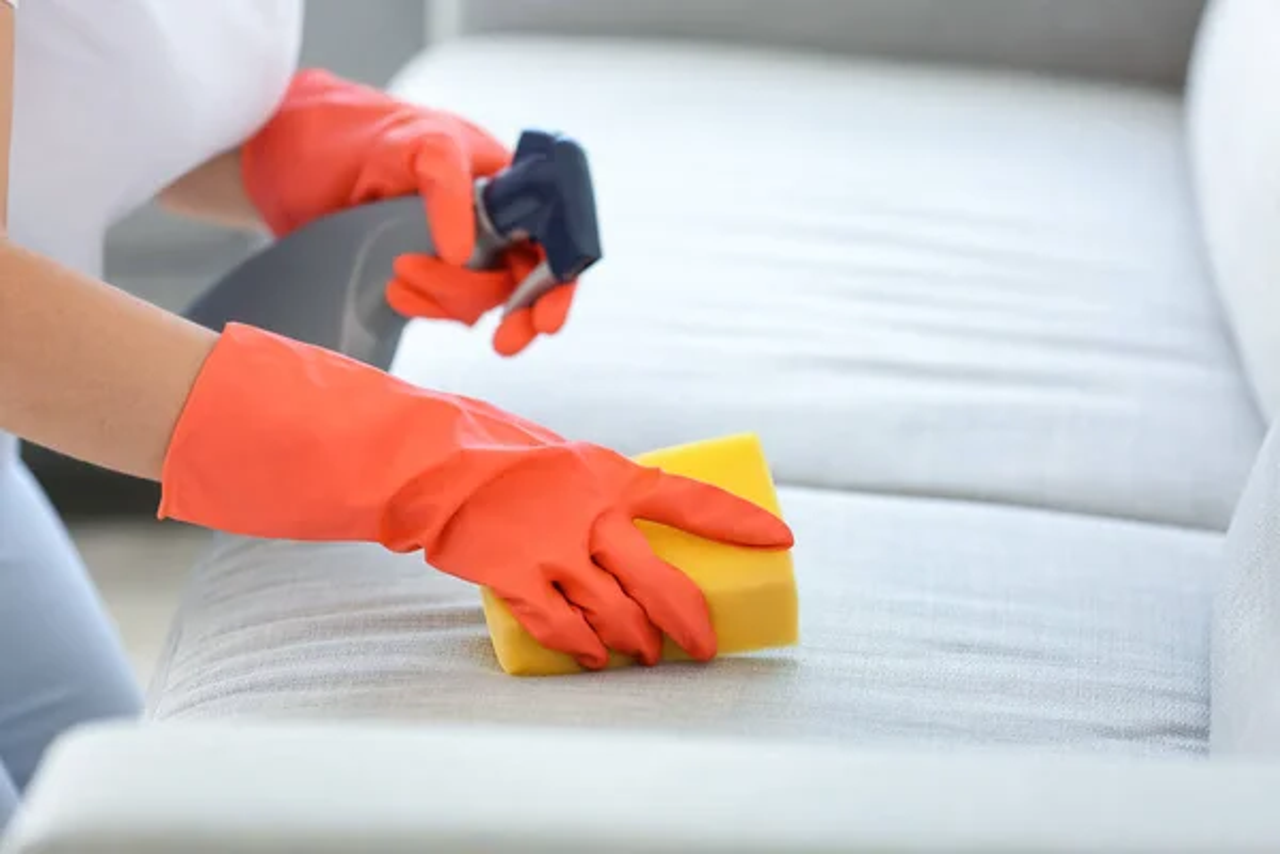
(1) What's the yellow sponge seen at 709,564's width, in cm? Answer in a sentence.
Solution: The yellow sponge seen at 709,564 measures 10.0 cm across.
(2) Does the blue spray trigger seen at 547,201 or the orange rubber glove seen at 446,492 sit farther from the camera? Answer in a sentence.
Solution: Comparing the orange rubber glove seen at 446,492 and the blue spray trigger seen at 547,201, the more distant object is the blue spray trigger.
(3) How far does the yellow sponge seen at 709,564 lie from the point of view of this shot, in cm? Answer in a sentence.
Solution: The depth of the yellow sponge seen at 709,564 is 111.3 cm.
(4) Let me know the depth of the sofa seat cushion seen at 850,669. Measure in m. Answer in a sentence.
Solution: Seen from the camera, the sofa seat cushion seen at 850,669 lies at a depth of 1.133 m.
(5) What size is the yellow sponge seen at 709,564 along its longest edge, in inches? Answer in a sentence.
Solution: Tip to tip, the yellow sponge seen at 709,564 measures about 5.7 in.
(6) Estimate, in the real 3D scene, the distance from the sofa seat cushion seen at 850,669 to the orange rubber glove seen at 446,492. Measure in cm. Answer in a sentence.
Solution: Measured in 3D, the distance from the sofa seat cushion seen at 850,669 to the orange rubber glove seen at 446,492 is 20.6 cm.
